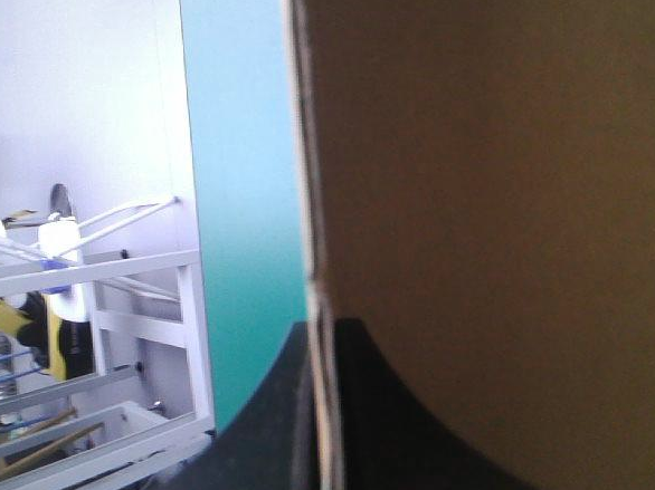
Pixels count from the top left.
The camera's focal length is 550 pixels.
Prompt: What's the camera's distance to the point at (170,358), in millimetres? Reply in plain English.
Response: In camera coordinates, the point at (170,358) has a depth of 2619 mm.

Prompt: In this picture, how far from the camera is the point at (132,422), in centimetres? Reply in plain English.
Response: Along the camera's viewing axis, the point at (132,422) is 299.3 cm out.

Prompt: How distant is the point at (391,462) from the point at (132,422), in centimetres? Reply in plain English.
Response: Measured in 3D, the distance from the point at (132,422) to the point at (391,462) is 323.6 cm.

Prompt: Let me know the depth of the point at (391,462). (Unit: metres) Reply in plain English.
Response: The distance between the lens and the point at (391,462) is 0.068 m.

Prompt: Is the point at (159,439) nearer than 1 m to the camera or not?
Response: no

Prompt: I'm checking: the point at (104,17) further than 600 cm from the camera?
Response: no

